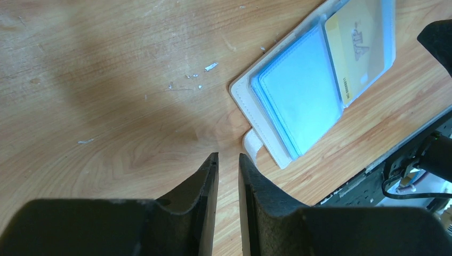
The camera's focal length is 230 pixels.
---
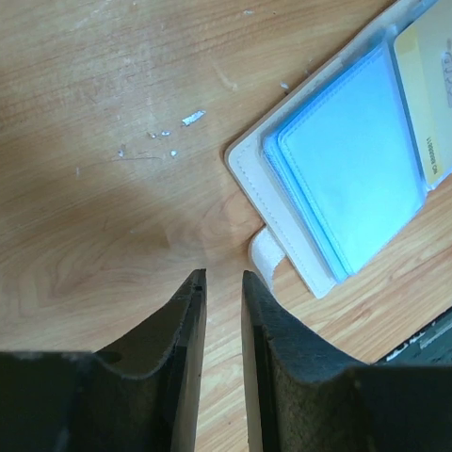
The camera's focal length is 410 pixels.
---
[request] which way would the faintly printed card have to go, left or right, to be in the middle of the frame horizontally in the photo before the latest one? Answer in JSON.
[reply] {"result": "left"}
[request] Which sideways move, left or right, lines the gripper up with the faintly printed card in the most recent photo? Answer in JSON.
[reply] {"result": "right"}
